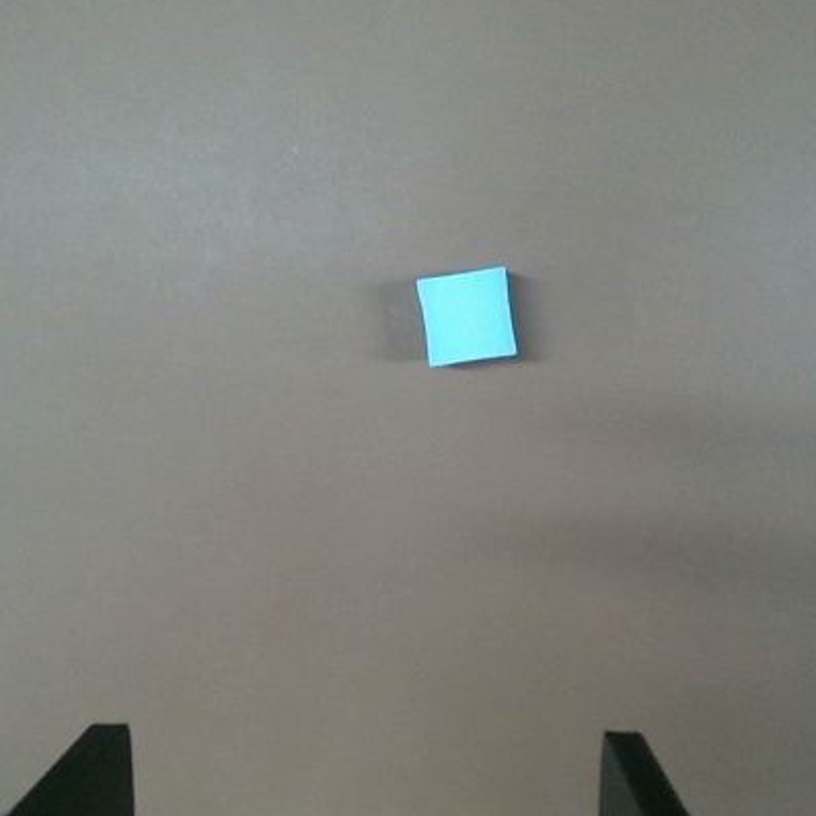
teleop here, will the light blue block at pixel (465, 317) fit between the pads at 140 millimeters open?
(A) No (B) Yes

B

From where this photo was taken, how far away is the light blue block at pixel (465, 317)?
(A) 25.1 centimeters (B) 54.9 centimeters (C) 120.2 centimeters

B

